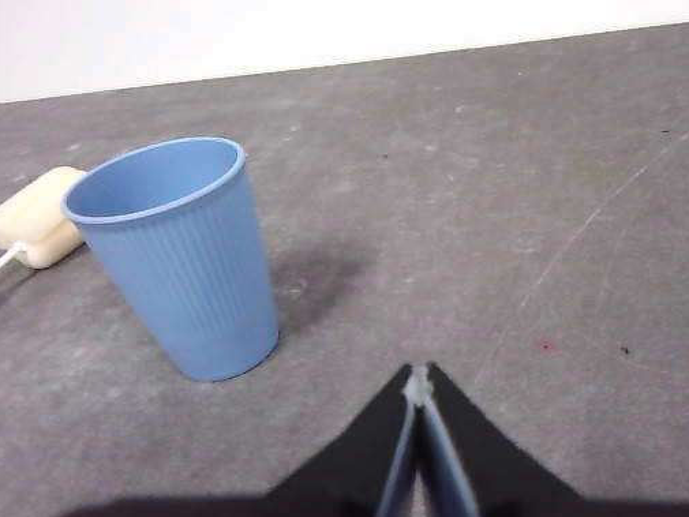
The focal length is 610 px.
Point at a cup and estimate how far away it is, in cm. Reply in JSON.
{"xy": [161, 213], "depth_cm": 25.3}
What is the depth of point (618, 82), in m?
0.566
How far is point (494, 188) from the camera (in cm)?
44.0
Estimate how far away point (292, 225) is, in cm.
44.3
